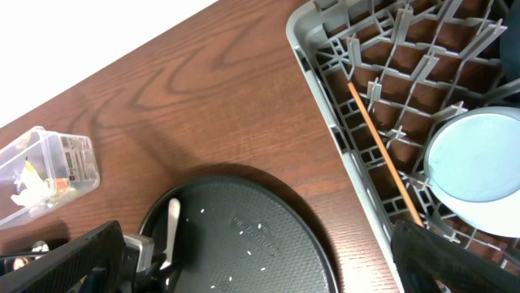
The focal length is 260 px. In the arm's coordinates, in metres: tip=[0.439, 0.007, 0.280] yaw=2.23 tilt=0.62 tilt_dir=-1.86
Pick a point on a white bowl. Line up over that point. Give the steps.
White bowl: pixel (472, 157)
Where the gripper would land: (339, 182)
Gap right in the image ~ 0.122 m
Gap up in the image ~ 0.033 m
Image right, in the arm's axes = (cos(yaw), sin(yaw)) = (cos(2.23), sin(2.23)) = (-0.612, 0.790)
Image up, in the arm's axes = (-sin(yaw), cos(yaw)) = (-0.790, -0.612)
Move = gap right * image right + gap up * image up = 0.122 * (-0.612, 0.790) + 0.033 * (-0.790, -0.612) = (-0.101, 0.076) m
New position = tip + move = (0.439, 0.007) + (-0.101, 0.076) = (0.338, 0.083) m
Length of the move = sqrt((-0.101)**2 + 0.076**2) = 0.126 m
Lined up already (within 0.02 m)? 0.126 >= 0.02, so no
